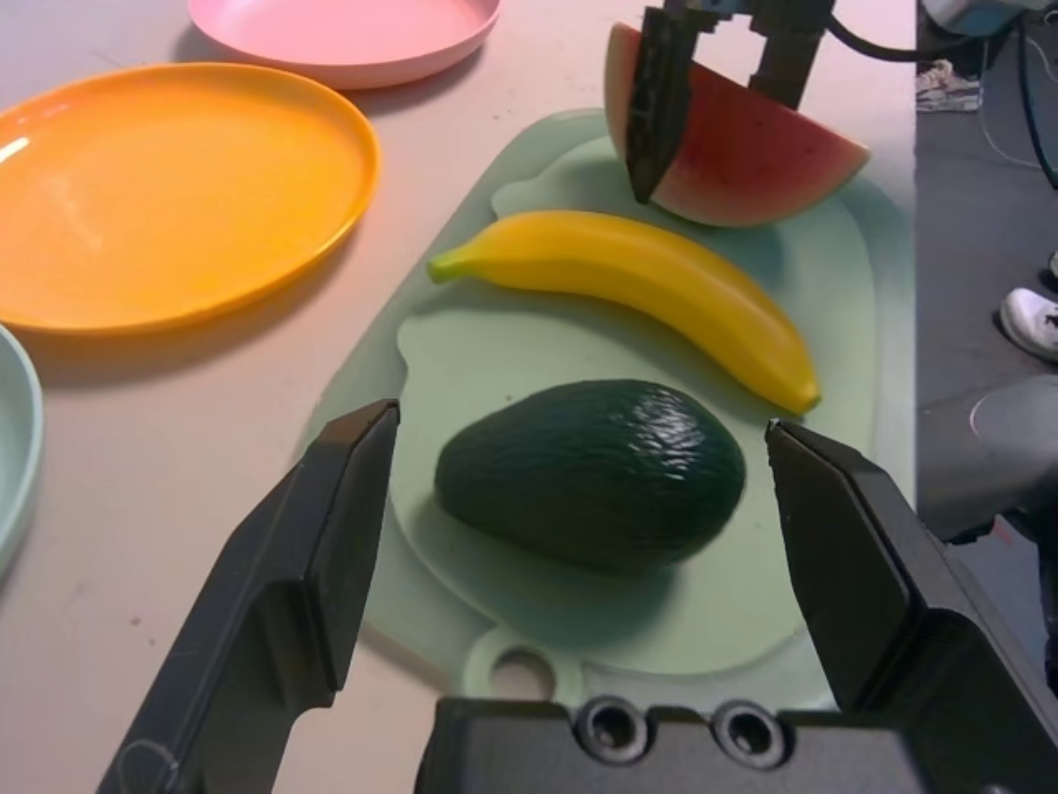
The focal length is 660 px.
### Suppose the image were accidentally flipped left-to-right. On which side of centre would the watermelon at pixel 754,164 then be, right or left? Answer in JSON.
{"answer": "left"}

### If the image centre were the origin and the x-axis pointed right, would the watermelon at pixel 754,164's x value be negative or positive? Answer in JSON.
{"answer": "positive"}

### By the rule that equal-sized things look smaller with distance, which of two equal-sized objects at these positions would seem smallest, the watermelon at pixel 754,164 or the avocado at pixel 604,475? Answer in JSON.
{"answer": "the watermelon"}

### To slide the pink plate at pixel 339,42 toward the centre of the photo, which side of it should you push on, left or right? Answer in JSON.
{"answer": "left"}

